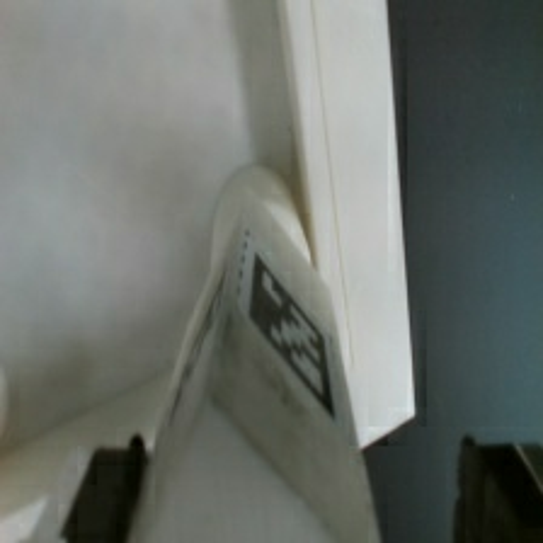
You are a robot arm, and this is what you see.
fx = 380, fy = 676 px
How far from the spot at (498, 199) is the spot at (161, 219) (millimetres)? 137 mm
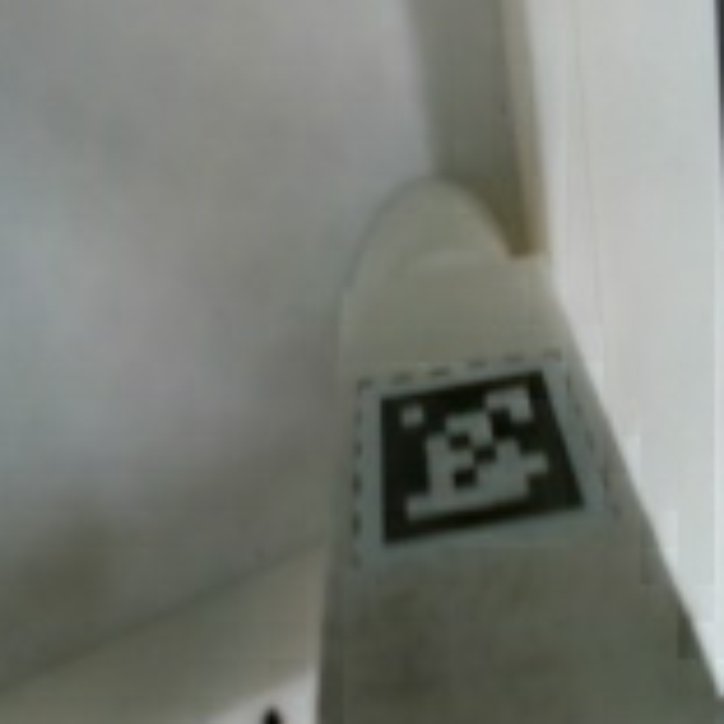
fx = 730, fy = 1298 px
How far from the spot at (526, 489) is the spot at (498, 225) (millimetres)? 64 mm
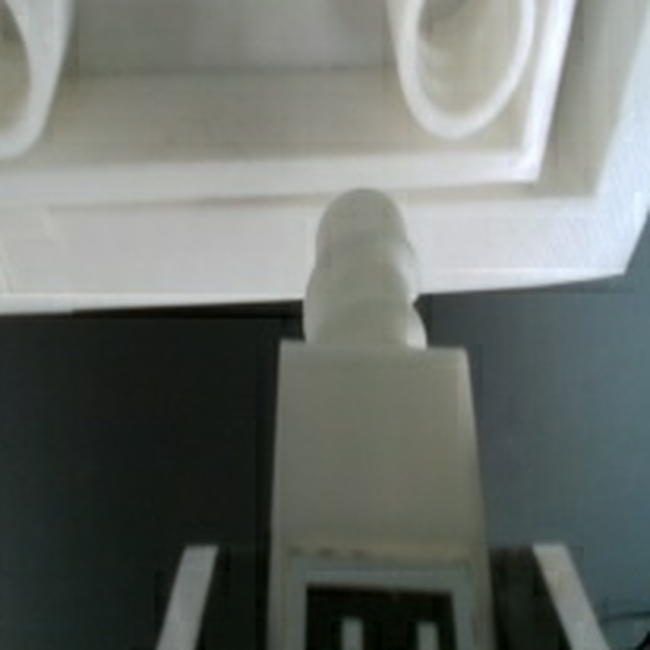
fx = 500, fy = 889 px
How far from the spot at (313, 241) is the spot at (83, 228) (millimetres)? 63 mm
